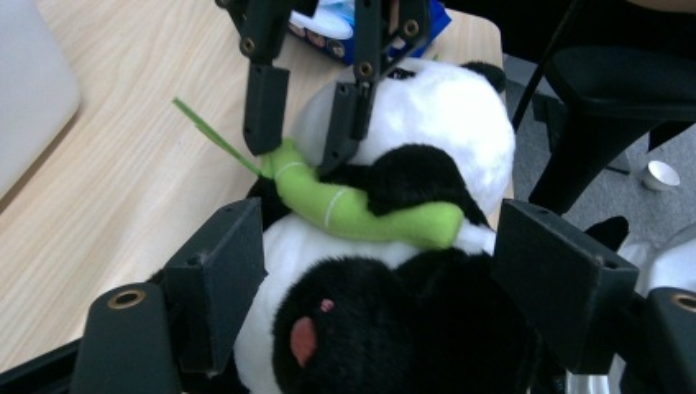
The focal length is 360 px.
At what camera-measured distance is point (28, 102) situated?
22.9 centimetres

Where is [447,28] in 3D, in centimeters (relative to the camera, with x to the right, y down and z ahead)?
(12.1, -20.6, 43.3)

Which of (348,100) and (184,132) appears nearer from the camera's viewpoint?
(348,100)

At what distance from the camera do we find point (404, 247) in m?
0.133

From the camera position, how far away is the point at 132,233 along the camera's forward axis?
0.773ft

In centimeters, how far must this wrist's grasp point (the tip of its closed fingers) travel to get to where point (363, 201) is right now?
2.5

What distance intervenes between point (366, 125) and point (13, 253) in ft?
0.760

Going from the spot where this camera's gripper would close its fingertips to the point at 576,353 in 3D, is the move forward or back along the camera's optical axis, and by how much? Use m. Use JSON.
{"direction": "back", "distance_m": 0.044}

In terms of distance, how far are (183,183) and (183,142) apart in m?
0.040

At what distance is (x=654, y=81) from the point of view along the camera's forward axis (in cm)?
37.4

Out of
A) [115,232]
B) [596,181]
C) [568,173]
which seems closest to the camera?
[115,232]

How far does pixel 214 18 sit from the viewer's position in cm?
37.6

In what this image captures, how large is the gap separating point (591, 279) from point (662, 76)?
45.5cm

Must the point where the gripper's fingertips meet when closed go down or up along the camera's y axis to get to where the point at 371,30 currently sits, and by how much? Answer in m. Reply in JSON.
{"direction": "up", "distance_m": 0.073}

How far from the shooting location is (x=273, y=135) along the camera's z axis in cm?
17.2

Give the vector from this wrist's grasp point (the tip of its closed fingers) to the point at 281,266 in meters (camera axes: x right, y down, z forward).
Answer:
(-0.036, 0.020, 0.027)

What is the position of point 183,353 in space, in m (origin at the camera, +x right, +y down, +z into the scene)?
(-0.032, 0.030, 0.069)

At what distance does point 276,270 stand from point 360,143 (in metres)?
0.073

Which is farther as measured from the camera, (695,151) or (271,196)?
(695,151)

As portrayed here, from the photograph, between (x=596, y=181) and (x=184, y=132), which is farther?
(x=596, y=181)

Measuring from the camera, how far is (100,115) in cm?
28.4

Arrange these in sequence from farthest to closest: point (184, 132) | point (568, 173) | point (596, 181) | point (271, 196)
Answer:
1. point (596, 181)
2. point (568, 173)
3. point (184, 132)
4. point (271, 196)

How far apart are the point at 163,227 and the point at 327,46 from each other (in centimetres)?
23.0

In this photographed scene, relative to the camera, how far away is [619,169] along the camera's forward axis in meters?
1.373

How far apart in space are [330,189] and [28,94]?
0.736 feet

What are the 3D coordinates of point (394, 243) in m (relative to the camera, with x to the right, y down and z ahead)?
(0.018, 0.017, 0.134)

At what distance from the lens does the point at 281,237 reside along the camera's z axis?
0.490 ft
